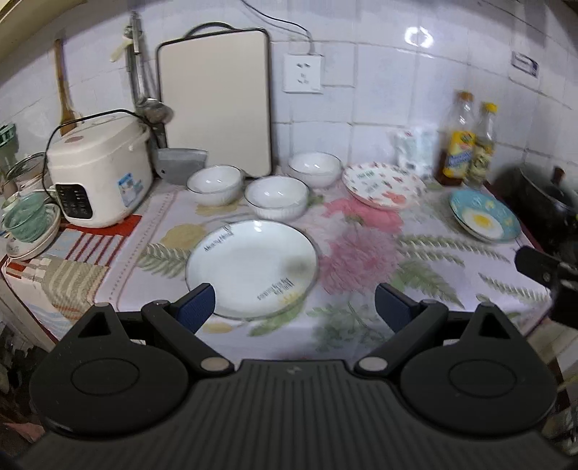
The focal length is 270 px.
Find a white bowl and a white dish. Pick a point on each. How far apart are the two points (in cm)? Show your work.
White bowl: at (275, 198), depth ≈ 57.5 cm
White dish: at (259, 266), depth ≈ 44.6 cm
Gap in the image plane ≈ 12.9 cm
Depth gap = 57.5 − 44.6 = 12.9 cm
Straight-line distance = √(gap in the image plane² + depth gap²) = √(12.9² + 12.9²) = 18.2 cm
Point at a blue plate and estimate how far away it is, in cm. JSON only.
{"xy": [482, 214], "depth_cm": 54.5}
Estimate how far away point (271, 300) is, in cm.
39.3
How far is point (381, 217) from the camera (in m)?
0.55
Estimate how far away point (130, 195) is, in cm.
55.8
